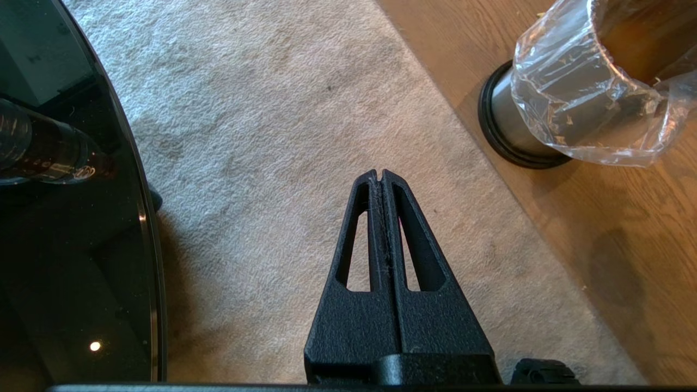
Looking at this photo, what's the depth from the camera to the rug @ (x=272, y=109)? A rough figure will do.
28 in.
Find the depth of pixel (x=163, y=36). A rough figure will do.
28 in.
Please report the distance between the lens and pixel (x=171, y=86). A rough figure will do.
28 in.
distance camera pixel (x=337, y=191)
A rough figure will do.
27 in.
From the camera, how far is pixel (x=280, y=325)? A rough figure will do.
26 in.
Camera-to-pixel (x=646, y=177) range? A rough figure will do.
28 in.
